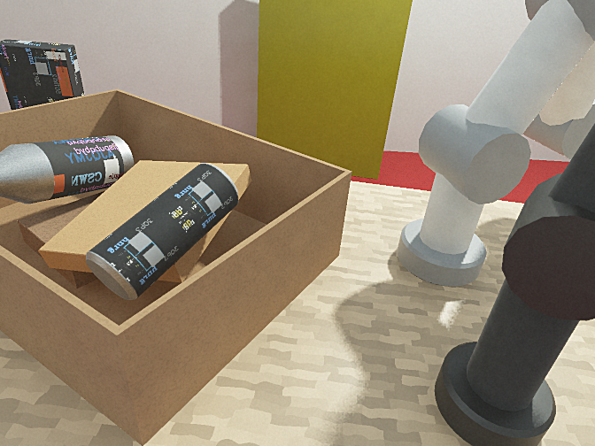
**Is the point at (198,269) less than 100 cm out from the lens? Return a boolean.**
true

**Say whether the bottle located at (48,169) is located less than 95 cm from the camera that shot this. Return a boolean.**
true

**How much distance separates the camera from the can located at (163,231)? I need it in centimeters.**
35.3

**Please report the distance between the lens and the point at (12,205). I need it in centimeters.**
57.8

